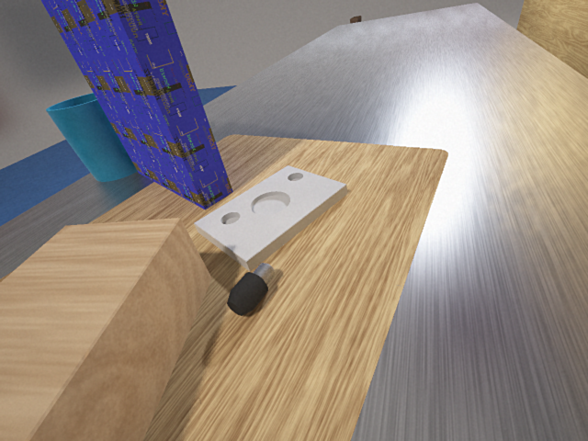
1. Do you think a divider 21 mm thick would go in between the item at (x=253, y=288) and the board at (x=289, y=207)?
No.
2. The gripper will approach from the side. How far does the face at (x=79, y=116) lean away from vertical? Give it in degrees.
Approx. 0 degrees.
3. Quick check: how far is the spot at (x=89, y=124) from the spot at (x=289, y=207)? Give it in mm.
Approx. 278 mm.
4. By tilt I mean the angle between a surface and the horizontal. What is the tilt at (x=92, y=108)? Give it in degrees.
Approx. 90 degrees.
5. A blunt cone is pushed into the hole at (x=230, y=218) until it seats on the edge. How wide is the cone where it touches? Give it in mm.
Approx. 17 mm.
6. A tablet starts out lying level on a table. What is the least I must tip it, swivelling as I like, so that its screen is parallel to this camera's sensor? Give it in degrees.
Approx. 53 degrees.
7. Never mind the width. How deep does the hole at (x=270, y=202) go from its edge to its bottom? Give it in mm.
Approx. 4 mm.
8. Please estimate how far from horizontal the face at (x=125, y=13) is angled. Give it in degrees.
Approx. 90 degrees.
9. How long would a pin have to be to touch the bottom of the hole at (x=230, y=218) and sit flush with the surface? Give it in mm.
Approx. 6 mm.
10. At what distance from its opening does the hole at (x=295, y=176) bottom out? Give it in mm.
Approx. 7 mm.
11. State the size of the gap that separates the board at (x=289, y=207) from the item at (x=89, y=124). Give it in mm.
Approx. 203 mm.
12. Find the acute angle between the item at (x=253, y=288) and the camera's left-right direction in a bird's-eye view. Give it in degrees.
Approx. 58 degrees.
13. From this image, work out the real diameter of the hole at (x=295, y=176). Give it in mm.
Approx. 16 mm.
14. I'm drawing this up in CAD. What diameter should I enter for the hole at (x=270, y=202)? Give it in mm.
Approx. 37 mm.
